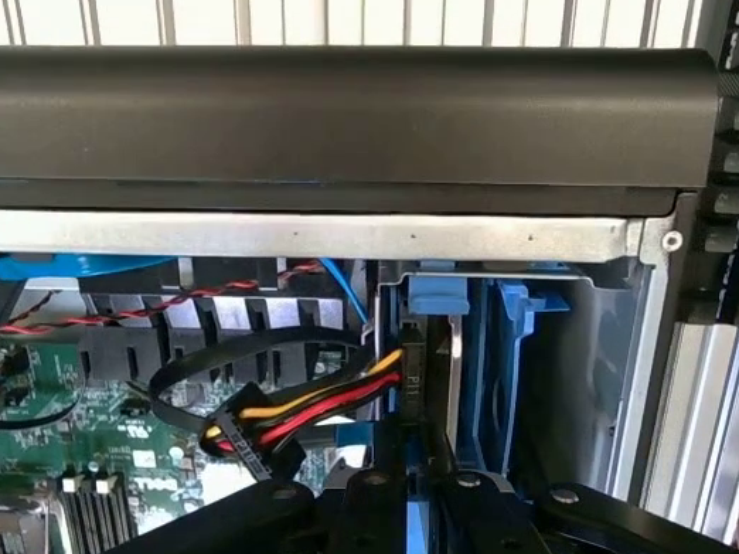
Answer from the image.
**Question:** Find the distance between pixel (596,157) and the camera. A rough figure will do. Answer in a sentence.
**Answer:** It's roughly 127 millimetres from the lens.

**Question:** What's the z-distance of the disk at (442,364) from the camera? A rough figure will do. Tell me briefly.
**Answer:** 167 millimetres.

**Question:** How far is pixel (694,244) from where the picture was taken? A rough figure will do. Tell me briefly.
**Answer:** Around 279 millimetres.

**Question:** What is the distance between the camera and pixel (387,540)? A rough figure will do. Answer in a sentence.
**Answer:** Its depth is about 86 millimetres.

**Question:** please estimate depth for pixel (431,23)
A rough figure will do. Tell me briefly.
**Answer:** Estimated at 284 millimetres.

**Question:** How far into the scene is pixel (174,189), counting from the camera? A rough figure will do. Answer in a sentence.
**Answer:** Its depth is about 134 millimetres.

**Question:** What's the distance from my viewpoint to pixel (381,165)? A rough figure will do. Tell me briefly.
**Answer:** Estimated at 129 millimetres.

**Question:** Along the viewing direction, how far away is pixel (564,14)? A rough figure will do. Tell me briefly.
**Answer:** 279 millimetres.

